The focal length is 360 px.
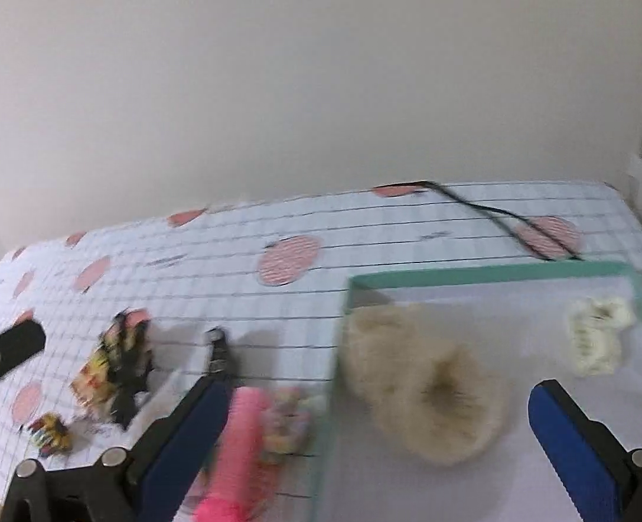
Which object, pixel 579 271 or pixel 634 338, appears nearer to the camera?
pixel 634 338

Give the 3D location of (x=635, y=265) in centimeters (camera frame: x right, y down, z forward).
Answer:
(28.5, 0.2, 24.1)

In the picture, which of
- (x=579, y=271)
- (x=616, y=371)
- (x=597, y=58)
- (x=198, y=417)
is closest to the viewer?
(x=198, y=417)

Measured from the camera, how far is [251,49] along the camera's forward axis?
40.3 cm

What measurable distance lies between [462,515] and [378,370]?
103 mm

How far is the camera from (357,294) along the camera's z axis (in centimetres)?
28.0

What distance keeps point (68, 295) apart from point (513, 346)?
55.4cm

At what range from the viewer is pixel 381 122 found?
0.442 meters

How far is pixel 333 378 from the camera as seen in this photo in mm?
222

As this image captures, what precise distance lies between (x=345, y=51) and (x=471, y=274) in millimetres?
306

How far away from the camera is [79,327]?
1.246ft

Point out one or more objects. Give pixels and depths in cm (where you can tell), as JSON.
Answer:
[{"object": "green-rimmed tray", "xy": [487, 274], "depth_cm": 25.3}, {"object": "small multicoloured hair tie", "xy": [50, 434]}, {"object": "black cable", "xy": [499, 218]}, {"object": "pink hair roller", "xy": [236, 454], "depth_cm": 20.4}, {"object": "cream lace scrunchie", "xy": [428, 407]}, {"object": "pastel scrunchie", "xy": [289, 422], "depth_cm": 20.8}]

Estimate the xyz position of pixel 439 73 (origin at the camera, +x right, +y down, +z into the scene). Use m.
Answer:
(0.134, -0.229, 0.379)

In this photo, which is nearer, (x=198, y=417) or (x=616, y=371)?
(x=198, y=417)

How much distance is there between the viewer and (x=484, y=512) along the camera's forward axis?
0.505 ft

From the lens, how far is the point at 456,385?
20.0 centimetres

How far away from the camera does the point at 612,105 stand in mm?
328

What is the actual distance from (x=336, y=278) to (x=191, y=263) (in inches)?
7.21
